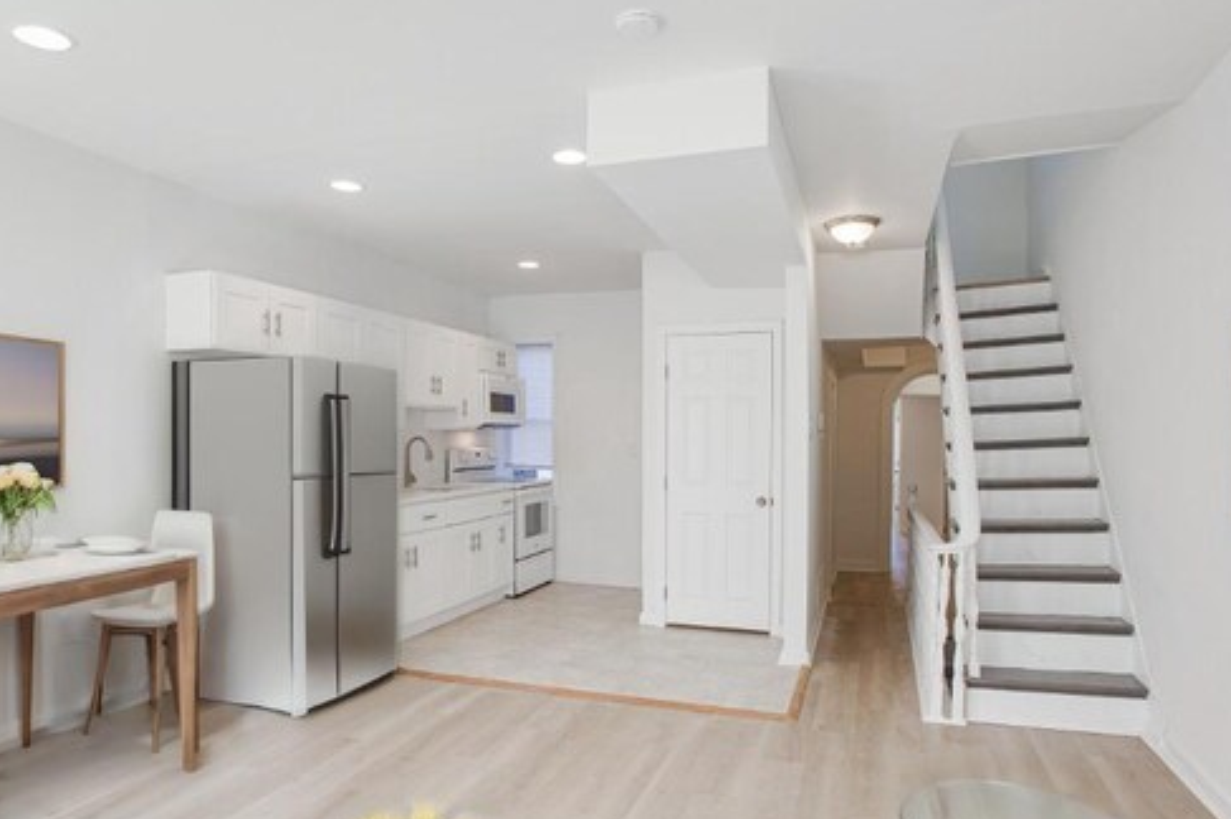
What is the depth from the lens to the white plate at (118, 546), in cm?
323.0
